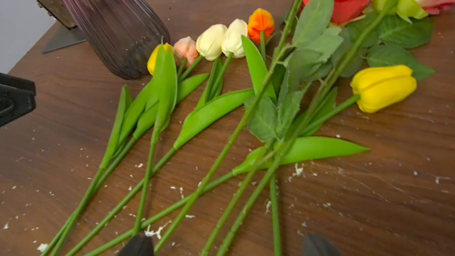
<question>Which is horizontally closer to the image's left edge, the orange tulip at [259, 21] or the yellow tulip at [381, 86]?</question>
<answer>the orange tulip</answer>
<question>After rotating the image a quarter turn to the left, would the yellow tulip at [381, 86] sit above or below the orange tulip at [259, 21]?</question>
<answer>above</answer>
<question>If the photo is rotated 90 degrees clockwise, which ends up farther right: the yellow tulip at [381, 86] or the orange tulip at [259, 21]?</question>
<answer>the orange tulip</answer>
